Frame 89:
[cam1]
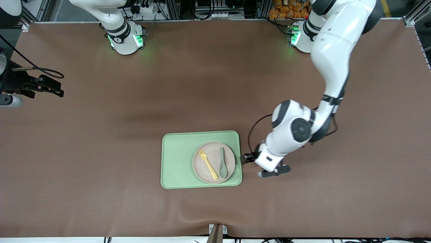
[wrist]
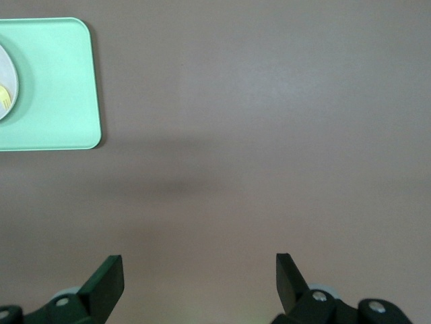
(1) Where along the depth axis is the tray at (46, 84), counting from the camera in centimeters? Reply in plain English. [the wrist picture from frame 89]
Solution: Its depth is about 55 cm.
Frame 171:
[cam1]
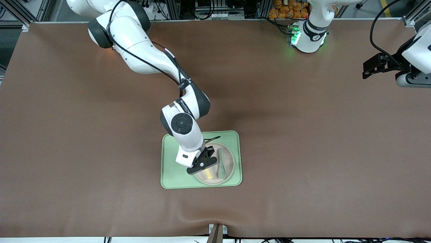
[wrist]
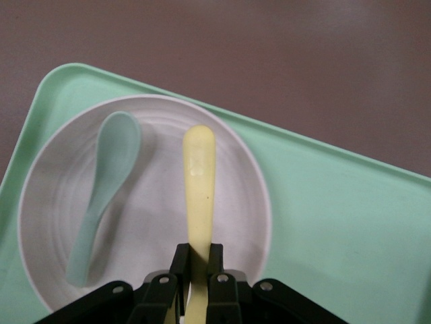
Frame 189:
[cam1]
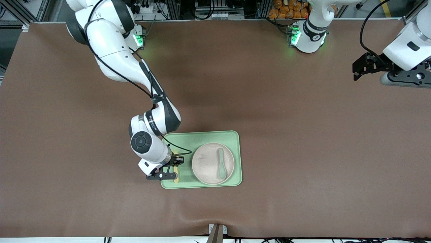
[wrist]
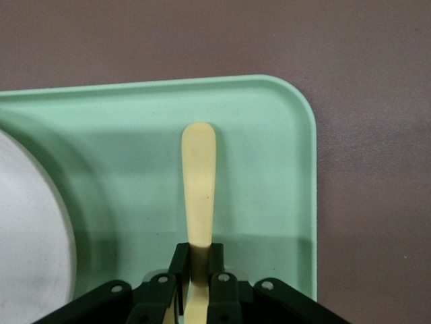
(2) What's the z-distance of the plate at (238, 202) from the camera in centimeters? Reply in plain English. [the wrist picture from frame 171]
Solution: It's about 21 cm away.
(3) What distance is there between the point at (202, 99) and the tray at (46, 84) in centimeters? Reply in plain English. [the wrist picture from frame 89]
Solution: 33 cm
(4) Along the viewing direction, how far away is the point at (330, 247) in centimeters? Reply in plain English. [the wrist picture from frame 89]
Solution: Estimated at 60 cm.
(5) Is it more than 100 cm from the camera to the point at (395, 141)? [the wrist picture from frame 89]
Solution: no
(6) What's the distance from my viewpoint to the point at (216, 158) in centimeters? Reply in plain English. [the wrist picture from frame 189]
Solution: The camera is 17 cm from the point at (216, 158).
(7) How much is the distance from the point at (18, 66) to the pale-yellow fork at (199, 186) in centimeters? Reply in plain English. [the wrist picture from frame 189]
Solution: Just about 15 cm.
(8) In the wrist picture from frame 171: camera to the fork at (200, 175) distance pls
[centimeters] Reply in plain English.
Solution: Looks like 15 cm.
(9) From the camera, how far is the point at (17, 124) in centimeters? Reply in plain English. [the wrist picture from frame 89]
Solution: It's roughly 56 cm from the lens.
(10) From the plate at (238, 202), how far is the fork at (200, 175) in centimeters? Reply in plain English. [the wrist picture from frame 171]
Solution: It's about 7 cm.
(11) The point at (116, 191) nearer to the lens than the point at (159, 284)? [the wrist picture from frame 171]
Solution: no
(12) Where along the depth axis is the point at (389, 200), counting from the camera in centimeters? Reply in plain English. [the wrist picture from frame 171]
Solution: Looks like 21 cm.
